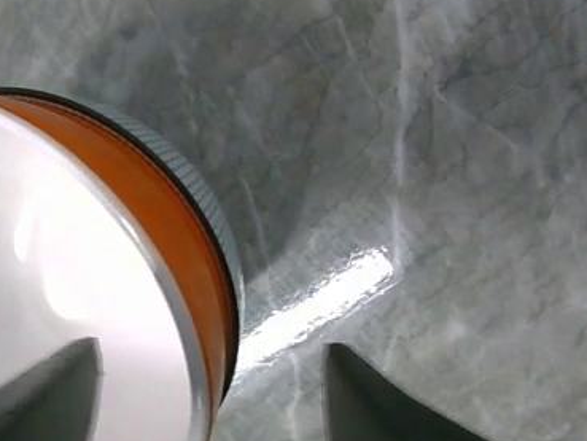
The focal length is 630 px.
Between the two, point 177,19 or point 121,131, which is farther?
point 177,19

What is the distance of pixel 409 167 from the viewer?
0.626ft

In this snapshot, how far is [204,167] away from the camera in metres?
0.204

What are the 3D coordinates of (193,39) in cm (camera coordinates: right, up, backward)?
(-3.1, 5.4, -19.2)

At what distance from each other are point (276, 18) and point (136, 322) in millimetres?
102

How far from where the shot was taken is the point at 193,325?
0.129m

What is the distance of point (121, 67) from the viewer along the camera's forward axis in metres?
0.199

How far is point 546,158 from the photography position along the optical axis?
0.182 m

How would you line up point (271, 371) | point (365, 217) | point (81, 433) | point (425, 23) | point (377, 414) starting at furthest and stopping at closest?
point (271, 371) → point (365, 217) → point (425, 23) → point (81, 433) → point (377, 414)

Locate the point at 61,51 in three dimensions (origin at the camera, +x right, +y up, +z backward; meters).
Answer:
(-0.076, 0.055, -0.202)

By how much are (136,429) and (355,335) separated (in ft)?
0.265

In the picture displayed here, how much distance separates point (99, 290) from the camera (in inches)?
7.82

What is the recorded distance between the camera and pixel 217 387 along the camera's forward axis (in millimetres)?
143

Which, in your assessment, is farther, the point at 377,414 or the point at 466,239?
the point at 466,239

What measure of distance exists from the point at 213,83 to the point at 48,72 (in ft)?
0.190

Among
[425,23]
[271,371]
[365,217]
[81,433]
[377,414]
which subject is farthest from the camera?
[271,371]

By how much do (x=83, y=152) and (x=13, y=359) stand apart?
0.099m

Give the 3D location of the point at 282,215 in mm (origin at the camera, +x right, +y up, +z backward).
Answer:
(-4, 1, -204)

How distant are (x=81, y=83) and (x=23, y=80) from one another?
0.022 meters

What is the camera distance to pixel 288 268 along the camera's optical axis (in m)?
0.210

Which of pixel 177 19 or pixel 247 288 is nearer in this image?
pixel 177 19

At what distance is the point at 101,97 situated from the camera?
0.670ft

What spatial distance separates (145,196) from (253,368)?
4.45 inches
